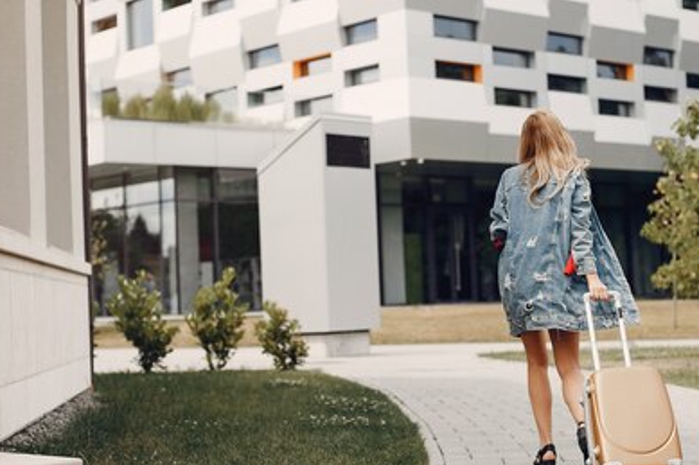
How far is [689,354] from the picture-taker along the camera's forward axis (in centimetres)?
2063

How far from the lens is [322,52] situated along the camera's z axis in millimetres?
42843

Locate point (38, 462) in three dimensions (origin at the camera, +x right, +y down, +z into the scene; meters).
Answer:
(-1.42, 1.05, 6.00)

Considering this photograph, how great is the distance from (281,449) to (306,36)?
35133 millimetres

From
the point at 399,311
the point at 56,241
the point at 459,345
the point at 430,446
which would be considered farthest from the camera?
the point at 399,311

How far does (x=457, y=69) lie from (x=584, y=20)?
6564mm

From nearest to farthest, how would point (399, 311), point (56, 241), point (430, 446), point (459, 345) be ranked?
point (430, 446) < point (56, 241) < point (459, 345) < point (399, 311)

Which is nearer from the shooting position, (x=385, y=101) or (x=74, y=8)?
(x=74, y=8)

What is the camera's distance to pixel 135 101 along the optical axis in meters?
38.6

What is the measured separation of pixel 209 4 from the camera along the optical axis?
155 ft

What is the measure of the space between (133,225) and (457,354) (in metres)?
21.8

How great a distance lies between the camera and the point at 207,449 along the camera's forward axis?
9.14m

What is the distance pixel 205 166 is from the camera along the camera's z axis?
39.8 meters

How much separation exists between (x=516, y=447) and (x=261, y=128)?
32.2 metres

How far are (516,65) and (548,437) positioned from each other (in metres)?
37.0

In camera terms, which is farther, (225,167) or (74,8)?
(225,167)

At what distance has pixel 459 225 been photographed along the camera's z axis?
46097mm

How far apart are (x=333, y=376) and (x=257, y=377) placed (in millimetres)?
1211

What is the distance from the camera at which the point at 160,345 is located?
19.3m

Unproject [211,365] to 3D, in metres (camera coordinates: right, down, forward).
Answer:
(-2.04, 1.97, 19.30)

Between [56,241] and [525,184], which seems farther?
[56,241]

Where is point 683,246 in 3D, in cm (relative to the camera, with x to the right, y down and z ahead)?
(511, 22, 1952)

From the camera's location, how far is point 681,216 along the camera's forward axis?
19.5 meters
